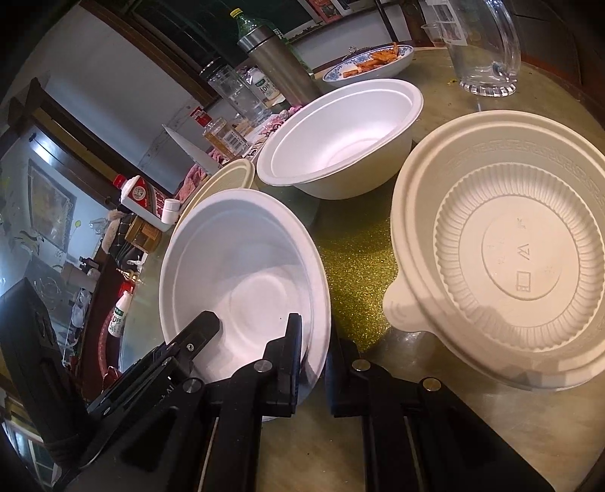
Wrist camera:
Measured from the camera, the spot at pixel 423,262 is 8.1 cm away.
The distance from the camera to the spot at pixel 351,136 comes out to 22.0 cm.
The camera depth at the spot at pixel 378,226 is 17.0 cm.
The spot at pixel 214,242 sits 15.4 cm from the camera.
The distance from the camera to the spot at pixel 461,199 comes out to 11.9 cm.
The spot at pixel 459,114 sits 19.3 cm from the camera.
